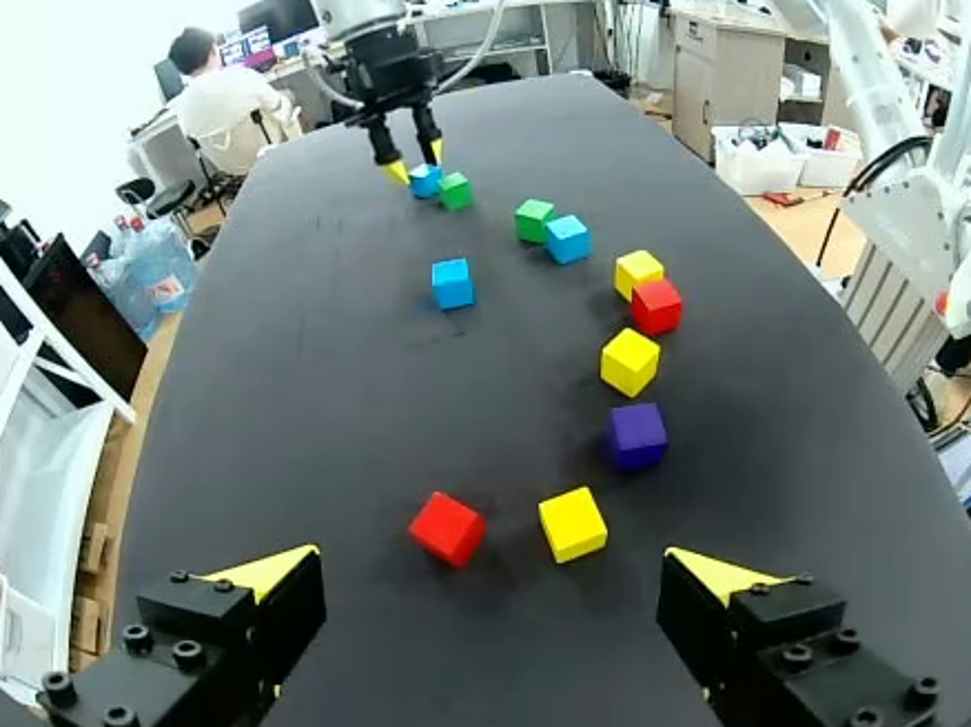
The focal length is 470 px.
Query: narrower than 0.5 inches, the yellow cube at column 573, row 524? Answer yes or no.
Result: no
